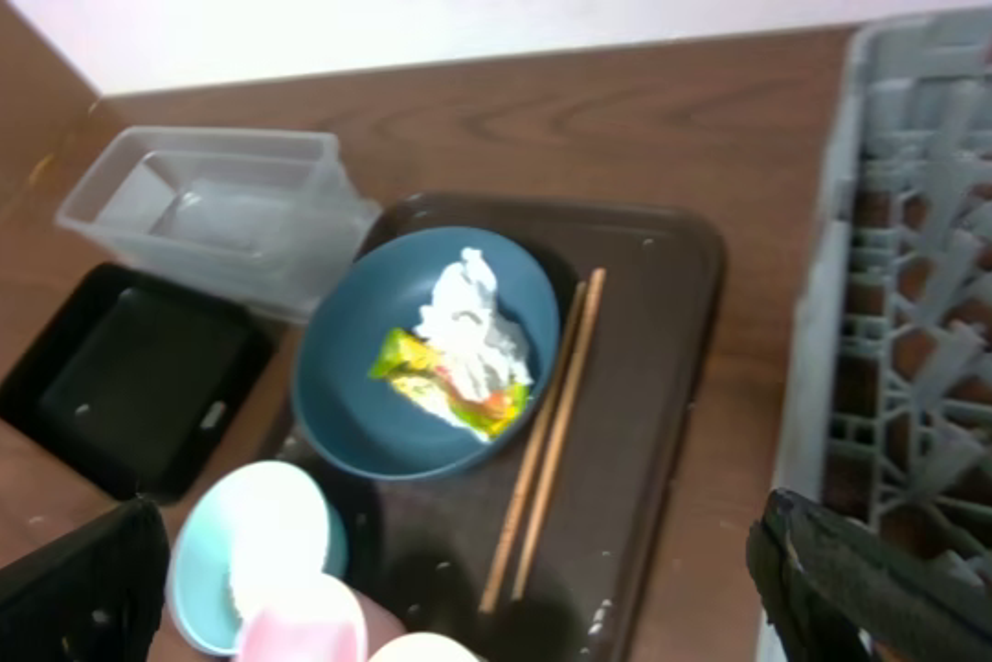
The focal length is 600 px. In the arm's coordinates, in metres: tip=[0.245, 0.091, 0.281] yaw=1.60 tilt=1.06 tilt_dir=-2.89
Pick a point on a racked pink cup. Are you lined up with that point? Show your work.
Racked pink cup: at (318, 624)
Spot straight below the gripper: below the picture
Error right in the picture ~ -0.159 m
Error up in the picture ~ 0.021 m
Picture right, in the arm's axes = (cos(yaw), sin(yaw)) = (cos(1.60), sin(1.60)) = (-0.029, 1.000)
Picture up, in the arm's axes = (-sin(yaw), cos(yaw)) = (-1.000, -0.029)
Move = error right * picture right + error up * picture up = -0.159 * (-0.029, 1.000) + 0.021 * (-1.000, -0.029) = (-0.016, -0.160) m
Target = tip + move = (0.245, 0.091) + (-0.016, -0.160) = (0.229, -0.069) m
Length of the move = sqrt((-0.016)**2 + (-0.160)**2) = 0.161 m
Lined up (within 0.02 m)? 0.161 >= 0.02, so no
